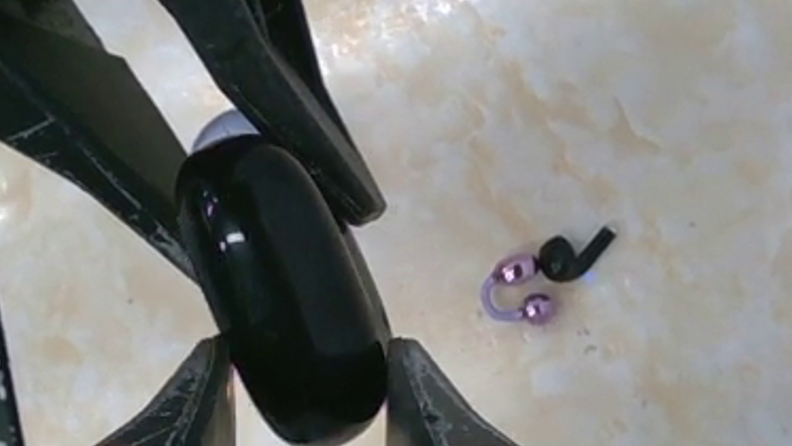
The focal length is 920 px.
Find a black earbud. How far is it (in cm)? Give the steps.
Location: (563, 266)
Opposite edges: (538, 263), (605, 251)
Size in pixels = sqrt((605 - 538)**2 + (263 - 251)**2) = 68 px
Physical size ~ 2.6 cm
Depth = focal length * physical size / size in pixels = 920 * 2.6 / 68 = 35.2 cm
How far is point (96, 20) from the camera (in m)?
0.453
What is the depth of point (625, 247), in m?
0.357
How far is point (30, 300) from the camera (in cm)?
44.5
